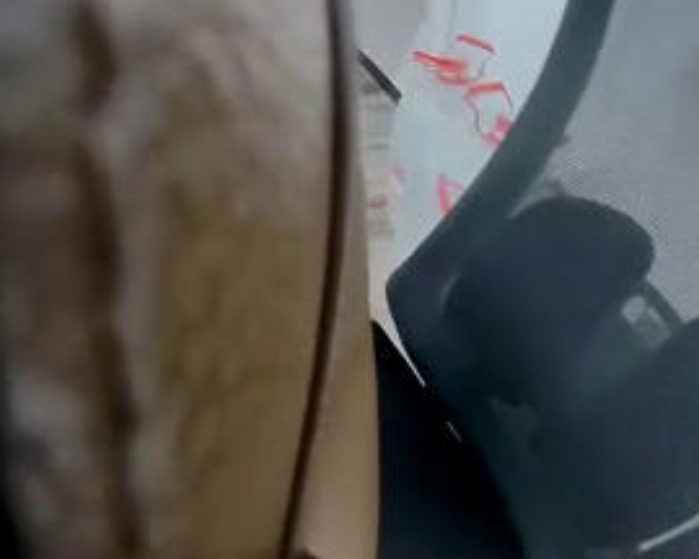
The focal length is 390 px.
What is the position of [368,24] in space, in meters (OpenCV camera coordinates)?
(0.140, -1.187, 1.778)

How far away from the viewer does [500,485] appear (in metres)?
0.445

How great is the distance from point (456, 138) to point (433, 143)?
81 mm

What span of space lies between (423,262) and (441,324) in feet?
0.262

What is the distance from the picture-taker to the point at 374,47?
183.4 centimetres

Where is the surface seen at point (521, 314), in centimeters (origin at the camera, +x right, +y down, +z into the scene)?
(18.3, 3.2, 41.9)

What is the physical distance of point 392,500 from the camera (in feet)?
1.373

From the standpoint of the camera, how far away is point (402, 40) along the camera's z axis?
4.965 feet

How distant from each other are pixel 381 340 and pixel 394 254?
676mm

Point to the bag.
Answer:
(78, 236)

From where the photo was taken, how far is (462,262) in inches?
18.41

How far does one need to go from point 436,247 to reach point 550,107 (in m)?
0.197

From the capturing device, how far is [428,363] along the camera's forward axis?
52.8cm

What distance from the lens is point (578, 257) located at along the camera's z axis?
0.379 metres

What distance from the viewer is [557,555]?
36.8cm
